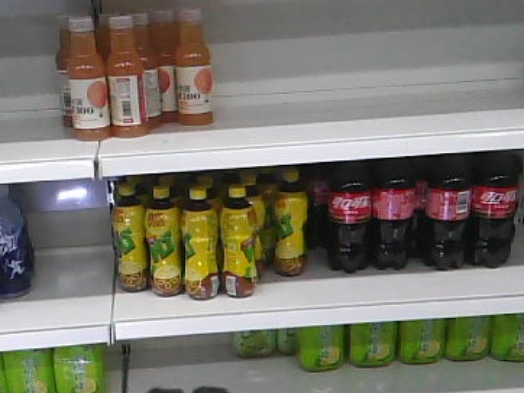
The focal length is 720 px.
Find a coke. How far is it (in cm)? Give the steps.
Position in the image: (352, 189)
Endpoints: (327, 217), (371, 217)
Apparent size = 371 - 327 = 44 px
True size: about 8.0 cm
Depth = focal length * true size / apparent size = 720 * 8.0 / 44 = 130.9 cm
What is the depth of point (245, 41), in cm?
140.7
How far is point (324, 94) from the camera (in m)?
1.447
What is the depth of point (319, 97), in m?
1.446
